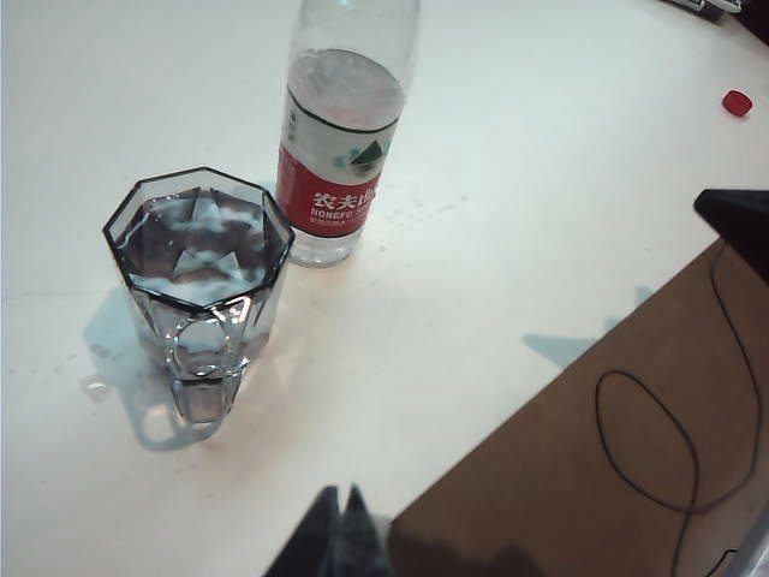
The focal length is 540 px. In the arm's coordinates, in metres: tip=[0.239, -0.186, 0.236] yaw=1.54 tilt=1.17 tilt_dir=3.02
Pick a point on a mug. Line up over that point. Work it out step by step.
Mug: pixel (198, 283)
Spot straight below the gripper: below the picture
Offset right in the picture ≈ -0.058 m
Offset up in the picture ≈ 0.124 m
Picture right, in the arm's axes = (cos(yaw), sin(yaw)) = (cos(1.54), sin(1.54)) = (0.031, 1.000)
Picture up, in the arm's axes = (-sin(yaw), cos(yaw)) = (-1.000, 0.031)
Move = offset right * picture right + offset up * picture up = -0.058 * (0.031, 1.000) + 0.124 * (-1.000, 0.031) = (-0.126, -0.054) m
Target = tip + move = (0.239, -0.186) + (-0.126, -0.054) = (0.113, -0.240) m
Length of the move = sqrt((-0.126)^2 + (-0.054)^2) = 0.137 m
Lined up before the move (within 0.02 m)? 0.137 >= 0.02, so no
